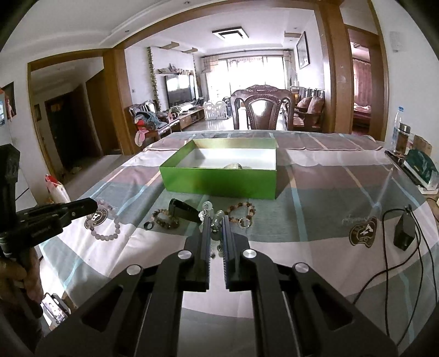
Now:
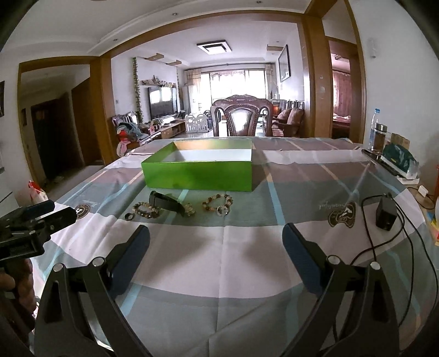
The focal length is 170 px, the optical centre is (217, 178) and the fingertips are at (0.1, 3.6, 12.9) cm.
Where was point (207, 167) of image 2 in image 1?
[229, 173]
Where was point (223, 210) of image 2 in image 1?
[246, 222]
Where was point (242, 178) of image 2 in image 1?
[265, 183]
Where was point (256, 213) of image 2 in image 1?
[279, 226]
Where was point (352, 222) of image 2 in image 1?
[372, 241]
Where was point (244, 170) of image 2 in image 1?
[268, 176]
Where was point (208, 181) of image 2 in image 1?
[230, 186]
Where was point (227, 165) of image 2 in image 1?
[249, 173]
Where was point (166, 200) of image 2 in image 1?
[186, 209]
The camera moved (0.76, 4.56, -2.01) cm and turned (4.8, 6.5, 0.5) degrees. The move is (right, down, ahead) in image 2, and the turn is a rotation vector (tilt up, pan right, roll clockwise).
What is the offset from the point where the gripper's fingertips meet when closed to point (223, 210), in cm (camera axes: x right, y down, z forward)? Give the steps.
In image 1: (246, 222)
Lens distortion: small
Corrected for the turn = (246, 222) rotated by (-4.8, -6.5, -0.5) degrees = (227, 237)
Disparity in y = 237 - 210 = 27 px
Pixels from centre = 237 - 178 = 59 px
Depth = (focal length * move down - pixels from centre * move ahead) / disparity = (170 * 4.56 - 59 * (-2.01)) / 27 = (775.2 - (-118.59)) / 27 = 893.79 / 27 = 33.1 cm
Right of the camera: about 1.4 cm
Down from the camera: about 6.2 cm
From the fingertips = (right, down, depth) - fingertips = (1.4, 6.2, 33.1) - (0.1, 3.6, 12.9) = (1.3, 2.6, 20.2) cm
Would the fingertips close on that exact spot? no
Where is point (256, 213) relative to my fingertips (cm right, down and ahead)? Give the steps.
In image 1: (279, 226)
Lens distortion: too large to triangulate
Depth by eye: about 31.0 cm
Right of the camera: about 7.4 cm
Down from the camera: about 6.6 cm
From the fingertips = (right, down, depth) - fingertips = (7.4, 6.6, 31.0) - (0.1, 3.6, 12.9) = (7.3, 3.0, 18.1) cm
Would the fingertips close on that exact spot? no
